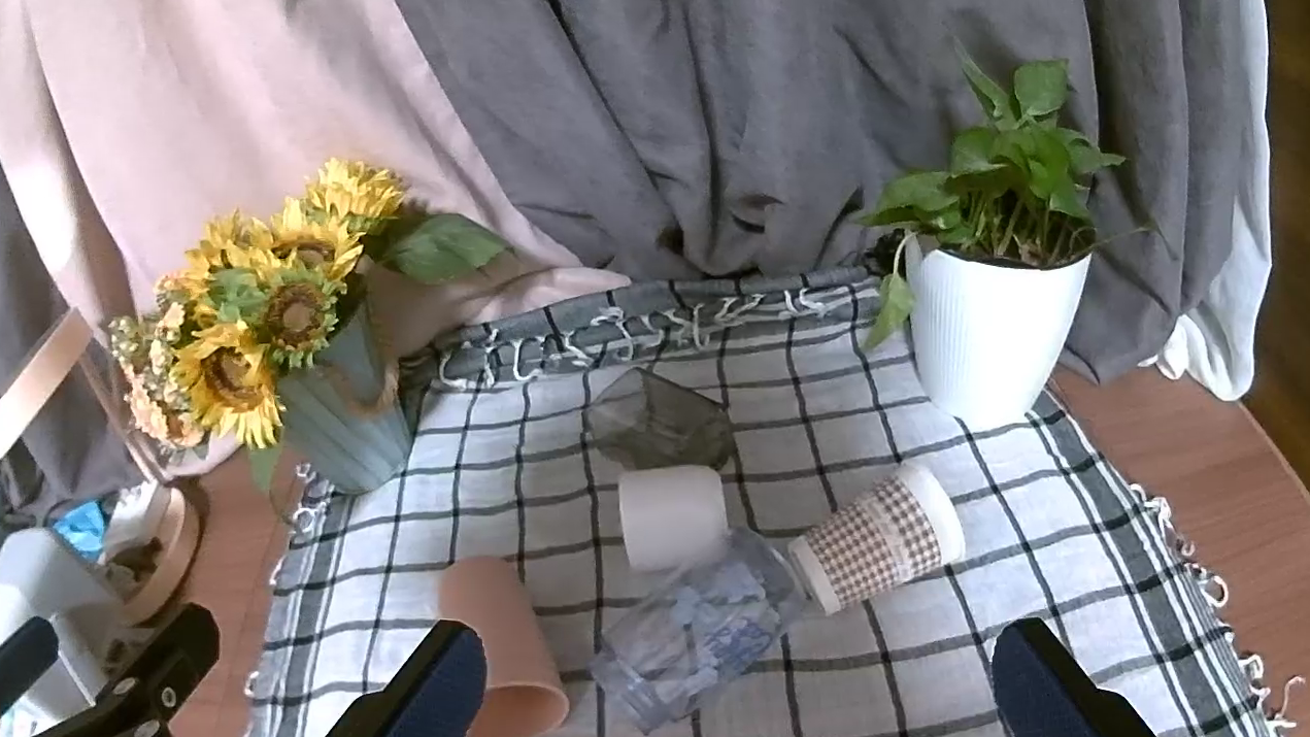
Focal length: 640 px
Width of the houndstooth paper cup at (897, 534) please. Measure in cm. Maybe 6.1 cm.
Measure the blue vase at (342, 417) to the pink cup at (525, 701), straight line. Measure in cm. Around 29.3 cm, point to point.
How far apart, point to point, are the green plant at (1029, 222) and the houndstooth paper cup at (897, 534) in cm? Close to 25.5 cm.
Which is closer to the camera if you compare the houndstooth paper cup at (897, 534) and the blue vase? The closer one is the houndstooth paper cup.
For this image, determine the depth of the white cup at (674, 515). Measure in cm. The depth is 40.5 cm.
